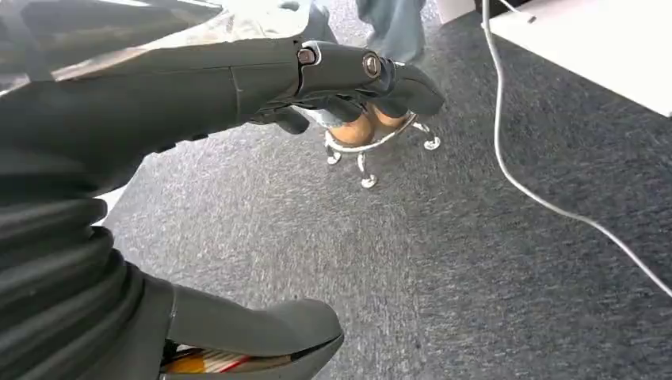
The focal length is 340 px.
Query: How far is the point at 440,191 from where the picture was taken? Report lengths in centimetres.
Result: 81
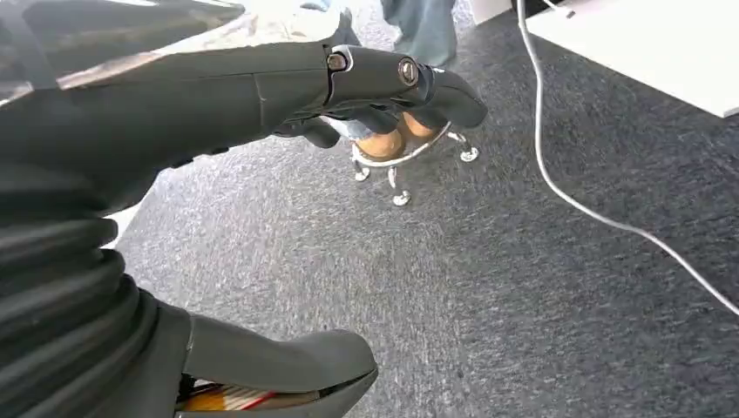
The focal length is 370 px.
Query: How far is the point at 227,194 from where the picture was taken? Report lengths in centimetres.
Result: 134
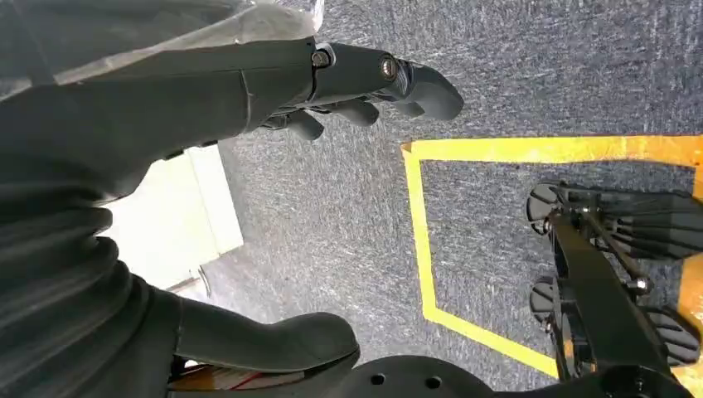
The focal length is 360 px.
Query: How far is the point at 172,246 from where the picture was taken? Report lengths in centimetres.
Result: 143
